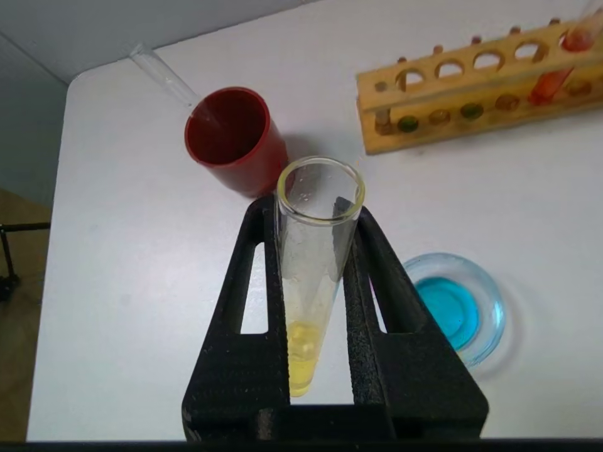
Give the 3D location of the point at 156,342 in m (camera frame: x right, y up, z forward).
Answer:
(-0.151, -0.121, 0.410)

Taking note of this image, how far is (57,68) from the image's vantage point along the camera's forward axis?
21.54 inches

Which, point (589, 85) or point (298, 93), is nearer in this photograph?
point (589, 85)

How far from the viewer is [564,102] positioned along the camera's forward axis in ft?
1.249

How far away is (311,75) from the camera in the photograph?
0.466 meters

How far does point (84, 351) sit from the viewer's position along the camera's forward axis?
426 millimetres

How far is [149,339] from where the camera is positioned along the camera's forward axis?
1.356 ft

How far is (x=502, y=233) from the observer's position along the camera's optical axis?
1.210 feet

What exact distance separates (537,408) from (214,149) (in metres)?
0.358

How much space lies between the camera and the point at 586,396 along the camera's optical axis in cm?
31.9

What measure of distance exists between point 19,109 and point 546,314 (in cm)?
76.3

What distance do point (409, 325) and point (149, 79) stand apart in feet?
1.767

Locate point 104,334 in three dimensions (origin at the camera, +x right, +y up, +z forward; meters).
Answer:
(-0.215, -0.118, 0.427)

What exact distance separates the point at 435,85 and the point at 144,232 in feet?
1.101

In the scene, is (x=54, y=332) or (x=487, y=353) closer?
(x=487, y=353)

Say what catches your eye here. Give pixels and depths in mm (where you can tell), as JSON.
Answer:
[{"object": "beaker", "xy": [489, 307]}, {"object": "tube", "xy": [316, 263], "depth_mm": 113}]

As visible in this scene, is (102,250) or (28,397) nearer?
(102,250)

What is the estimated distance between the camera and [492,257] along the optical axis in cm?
36.5
